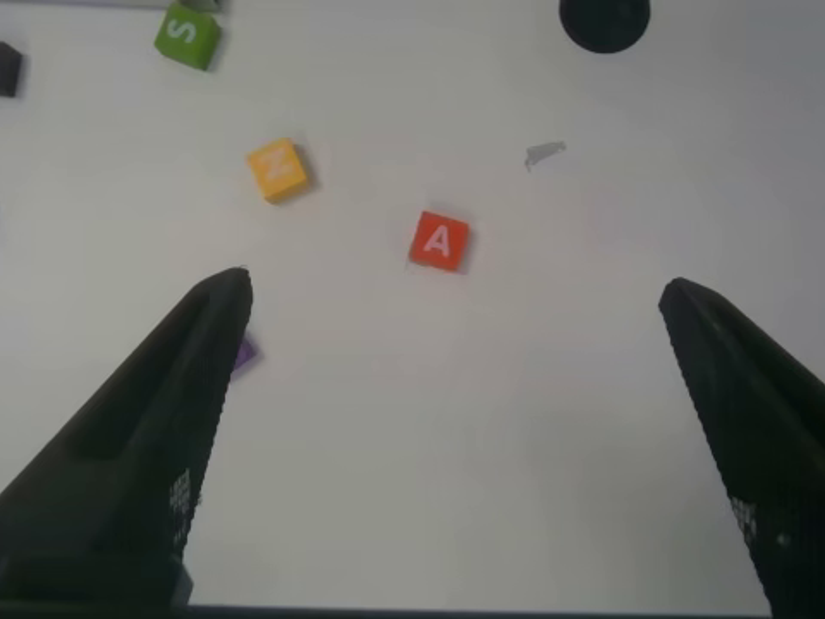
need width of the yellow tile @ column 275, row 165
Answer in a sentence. To fit around the yellow tile @ column 275, row 165, the fingers should spread 0.028 m.
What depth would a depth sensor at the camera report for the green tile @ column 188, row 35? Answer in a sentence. The photo places the green tile @ column 188, row 35 at a depth of 0.340 m.
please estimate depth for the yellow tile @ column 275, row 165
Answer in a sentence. The estimated depth of the yellow tile @ column 275, row 165 from the camera is 0.338 m.
